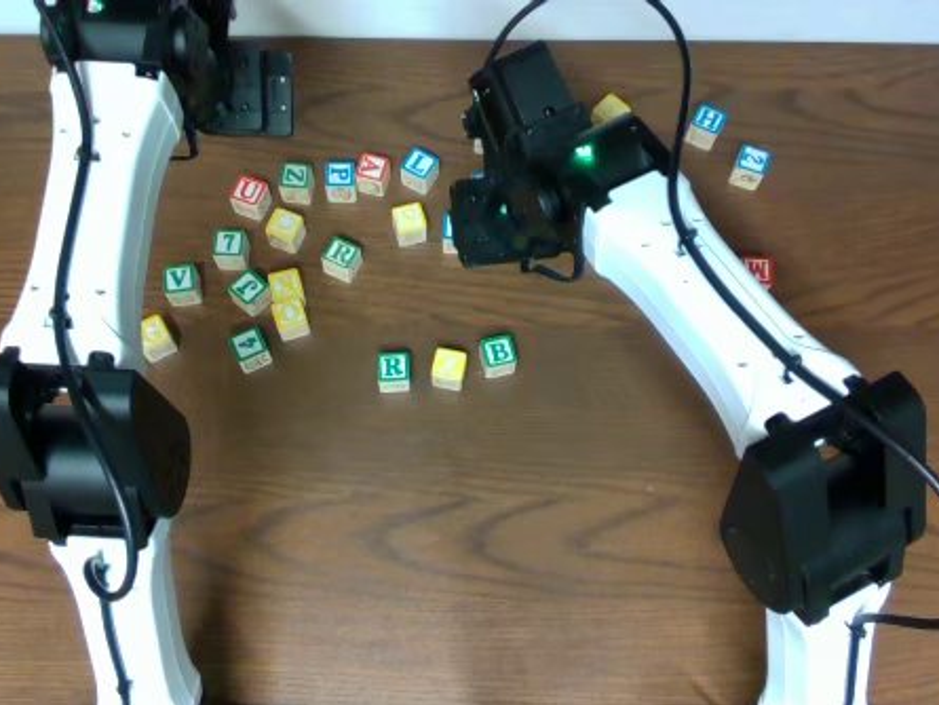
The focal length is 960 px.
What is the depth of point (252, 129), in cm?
73.5
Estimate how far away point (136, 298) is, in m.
0.540
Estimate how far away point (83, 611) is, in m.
0.594
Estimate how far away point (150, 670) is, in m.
0.624
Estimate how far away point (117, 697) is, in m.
0.635
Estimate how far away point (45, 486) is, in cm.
53.5
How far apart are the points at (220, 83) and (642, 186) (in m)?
0.318
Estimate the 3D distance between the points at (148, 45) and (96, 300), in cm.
15.4
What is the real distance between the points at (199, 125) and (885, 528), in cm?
54.8
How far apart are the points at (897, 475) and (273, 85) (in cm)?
52.6
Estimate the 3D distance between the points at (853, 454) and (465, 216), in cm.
34.1
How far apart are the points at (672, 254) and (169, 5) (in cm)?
32.0
